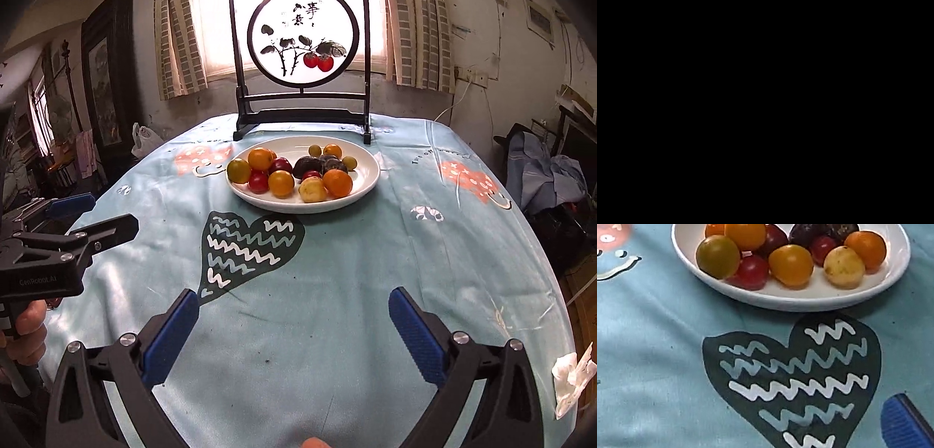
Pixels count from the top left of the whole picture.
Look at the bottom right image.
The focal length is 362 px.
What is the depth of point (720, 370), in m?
0.27
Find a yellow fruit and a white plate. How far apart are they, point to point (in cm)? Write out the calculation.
Yellow fruit: at (845, 268), depth: about 32.1 cm
White plate: at (897, 250), depth: about 35.8 cm
Gap across the image: about 7.7 cm
Depth gap = 35.8 - 32.1 = 3.7 cm
Total distance = sqrt(gap across the image^2 + depth gap^2) = sqrt(7.7^2 + 3.7^2) = 8.5 cm
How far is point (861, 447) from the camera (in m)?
0.22
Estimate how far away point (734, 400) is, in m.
0.26
